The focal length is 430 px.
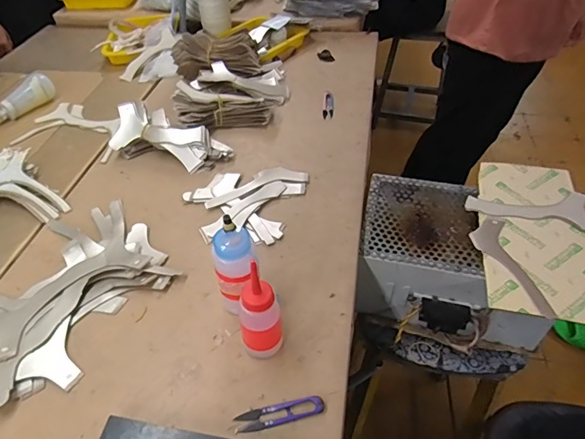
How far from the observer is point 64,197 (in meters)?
0.738

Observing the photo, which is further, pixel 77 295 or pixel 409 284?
pixel 409 284

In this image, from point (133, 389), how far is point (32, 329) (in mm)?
168

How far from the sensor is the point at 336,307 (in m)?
0.583

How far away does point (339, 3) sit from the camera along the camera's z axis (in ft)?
3.939

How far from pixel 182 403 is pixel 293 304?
187 mm

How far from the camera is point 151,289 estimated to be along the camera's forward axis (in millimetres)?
599

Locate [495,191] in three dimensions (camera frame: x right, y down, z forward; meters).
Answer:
(0.342, -0.048, 0.759)

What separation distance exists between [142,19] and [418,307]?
42.20 inches

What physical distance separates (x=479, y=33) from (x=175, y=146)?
765 mm

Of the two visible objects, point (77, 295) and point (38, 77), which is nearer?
point (77, 295)

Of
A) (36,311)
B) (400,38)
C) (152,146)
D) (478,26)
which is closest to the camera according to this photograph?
(36,311)

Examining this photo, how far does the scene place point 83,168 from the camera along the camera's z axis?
79.9 cm

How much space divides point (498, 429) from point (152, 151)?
856 millimetres

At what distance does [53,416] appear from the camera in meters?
0.482

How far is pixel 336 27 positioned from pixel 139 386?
107.5 cm

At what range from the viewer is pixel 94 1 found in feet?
4.337

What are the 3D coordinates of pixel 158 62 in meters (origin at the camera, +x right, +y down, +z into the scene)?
(-0.343, -0.401, 1.071)

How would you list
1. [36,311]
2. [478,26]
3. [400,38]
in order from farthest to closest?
[400,38] > [478,26] > [36,311]

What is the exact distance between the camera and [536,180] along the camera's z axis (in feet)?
2.558

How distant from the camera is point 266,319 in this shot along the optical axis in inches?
19.39

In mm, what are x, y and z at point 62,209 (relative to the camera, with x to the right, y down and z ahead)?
(-397, -17, 713)

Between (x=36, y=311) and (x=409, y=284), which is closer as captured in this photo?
(x=36, y=311)
